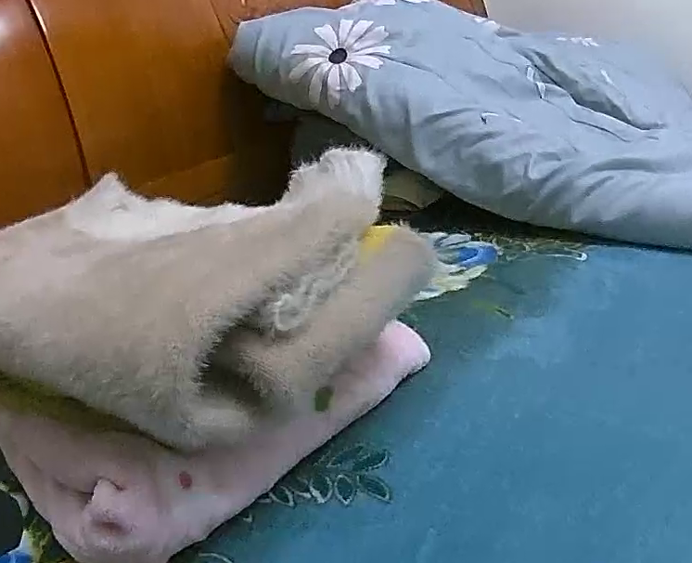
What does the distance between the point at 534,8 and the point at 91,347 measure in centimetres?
179.7

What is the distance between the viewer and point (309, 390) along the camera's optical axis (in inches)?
9.65

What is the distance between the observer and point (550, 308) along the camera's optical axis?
451mm

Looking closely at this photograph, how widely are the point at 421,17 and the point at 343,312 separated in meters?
0.708

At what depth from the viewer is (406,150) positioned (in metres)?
0.691

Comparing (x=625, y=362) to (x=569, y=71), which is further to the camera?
(x=569, y=71)

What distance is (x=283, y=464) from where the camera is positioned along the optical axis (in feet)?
0.954

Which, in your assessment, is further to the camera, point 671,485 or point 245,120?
point 245,120

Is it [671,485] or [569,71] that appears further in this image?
[569,71]

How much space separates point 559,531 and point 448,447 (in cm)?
9.0

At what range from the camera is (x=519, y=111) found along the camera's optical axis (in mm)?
704

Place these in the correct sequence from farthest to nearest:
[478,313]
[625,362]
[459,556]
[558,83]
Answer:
[558,83] → [478,313] → [625,362] → [459,556]

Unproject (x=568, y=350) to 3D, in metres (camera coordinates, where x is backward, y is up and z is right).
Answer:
(-0.386, -0.044, 0.160)

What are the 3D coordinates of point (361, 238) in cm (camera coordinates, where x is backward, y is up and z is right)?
(-29.2, 2.2, 0.8)

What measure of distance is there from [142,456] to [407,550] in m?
0.136

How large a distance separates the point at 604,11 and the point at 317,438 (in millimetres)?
1674

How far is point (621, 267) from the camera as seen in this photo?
0.508 metres

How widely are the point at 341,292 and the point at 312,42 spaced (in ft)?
1.910

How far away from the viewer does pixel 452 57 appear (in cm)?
76.1

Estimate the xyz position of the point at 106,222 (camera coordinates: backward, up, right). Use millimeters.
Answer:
(-421, 53, -186)

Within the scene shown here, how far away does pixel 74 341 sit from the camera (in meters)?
0.236

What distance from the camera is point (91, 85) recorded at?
68.6cm

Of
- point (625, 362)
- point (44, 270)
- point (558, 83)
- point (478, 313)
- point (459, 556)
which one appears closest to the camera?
point (459, 556)
